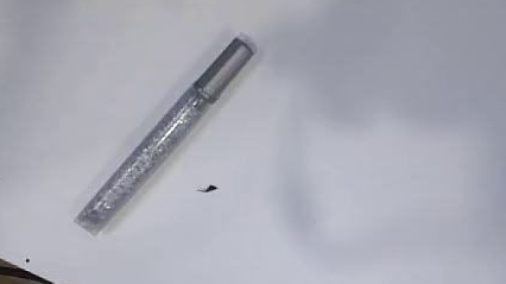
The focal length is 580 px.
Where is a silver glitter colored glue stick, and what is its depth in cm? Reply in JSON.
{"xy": [168, 134], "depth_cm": 29.7}
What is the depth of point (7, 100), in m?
0.315
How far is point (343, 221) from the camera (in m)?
0.306
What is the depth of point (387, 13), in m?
0.284
